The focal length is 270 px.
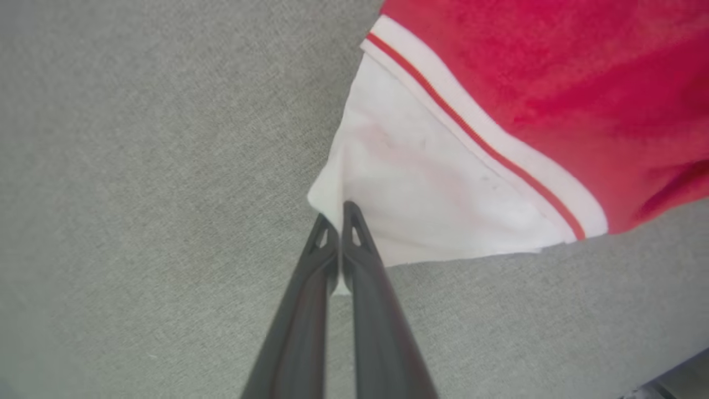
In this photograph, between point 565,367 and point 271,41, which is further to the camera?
point 565,367

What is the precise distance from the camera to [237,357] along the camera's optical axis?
0.533 ft

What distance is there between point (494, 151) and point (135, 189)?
18.9cm

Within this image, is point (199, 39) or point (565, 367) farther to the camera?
point (565, 367)

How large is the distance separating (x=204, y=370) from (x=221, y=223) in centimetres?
10.1

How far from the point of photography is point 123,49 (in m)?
0.14

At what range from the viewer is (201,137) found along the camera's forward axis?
0.14 meters

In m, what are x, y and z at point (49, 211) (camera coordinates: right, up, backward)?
(-0.172, -0.012, -0.145)

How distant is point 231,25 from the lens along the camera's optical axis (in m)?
0.13

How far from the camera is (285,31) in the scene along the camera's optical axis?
0.422ft

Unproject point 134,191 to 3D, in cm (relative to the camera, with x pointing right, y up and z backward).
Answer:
(-12.1, 0.0, -14.8)

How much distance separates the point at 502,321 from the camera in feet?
0.48

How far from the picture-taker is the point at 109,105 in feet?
0.46

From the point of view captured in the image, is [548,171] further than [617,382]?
No

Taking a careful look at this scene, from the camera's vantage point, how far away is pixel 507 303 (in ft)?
0.47

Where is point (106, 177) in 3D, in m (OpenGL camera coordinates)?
(-0.138, 0.008, -0.147)

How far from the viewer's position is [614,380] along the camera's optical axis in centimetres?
16.3

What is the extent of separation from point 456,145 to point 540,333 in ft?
0.40

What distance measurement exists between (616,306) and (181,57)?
27.2 cm

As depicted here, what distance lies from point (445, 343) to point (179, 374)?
167 mm

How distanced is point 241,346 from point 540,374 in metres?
0.18
